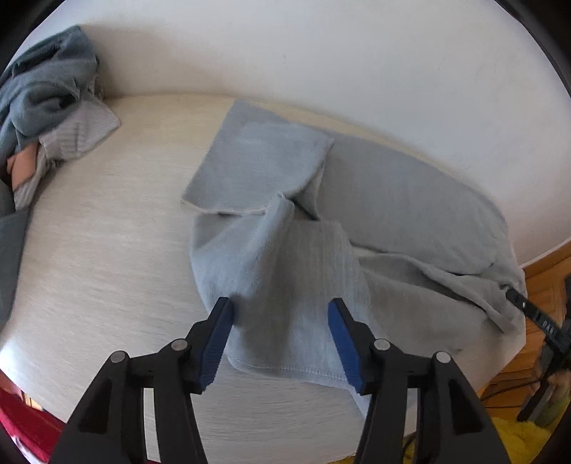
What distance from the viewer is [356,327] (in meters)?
0.089

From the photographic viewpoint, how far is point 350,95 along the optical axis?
0.255 metres

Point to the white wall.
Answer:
(321,46)

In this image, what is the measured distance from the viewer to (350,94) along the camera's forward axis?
254 mm

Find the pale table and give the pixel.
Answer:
(100, 250)

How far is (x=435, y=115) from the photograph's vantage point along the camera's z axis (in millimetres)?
243

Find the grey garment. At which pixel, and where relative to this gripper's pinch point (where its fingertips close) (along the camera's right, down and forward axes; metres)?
(393, 200), offset (0.131, -0.084, 0.104)

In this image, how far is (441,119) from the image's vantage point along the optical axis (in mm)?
245

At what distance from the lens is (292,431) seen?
11.6 cm

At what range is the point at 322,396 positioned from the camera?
133 mm

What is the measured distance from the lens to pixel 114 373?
0.050m
